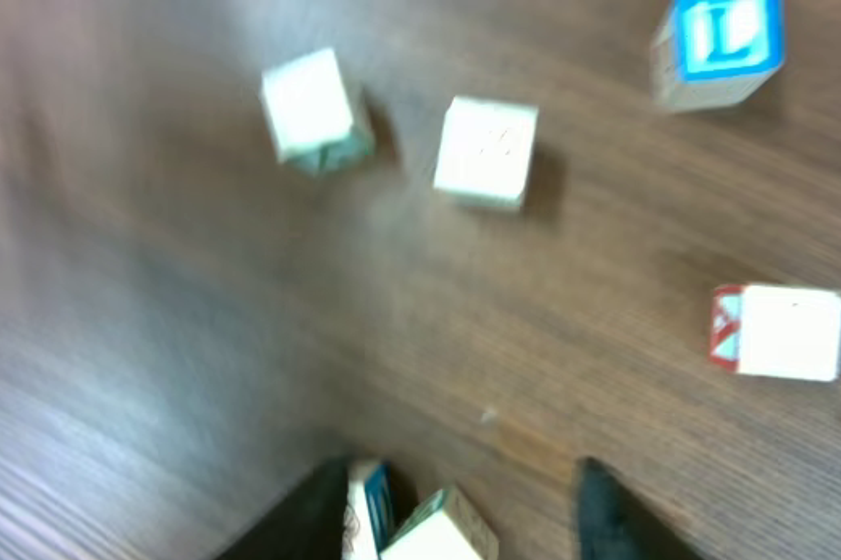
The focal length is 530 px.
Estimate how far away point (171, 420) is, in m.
0.228
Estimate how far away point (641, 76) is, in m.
0.203
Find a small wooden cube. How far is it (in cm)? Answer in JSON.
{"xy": [444, 547], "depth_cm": 18.1}
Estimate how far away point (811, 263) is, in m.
0.195
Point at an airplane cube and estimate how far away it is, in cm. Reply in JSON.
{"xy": [778, 323], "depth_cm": 16.8}
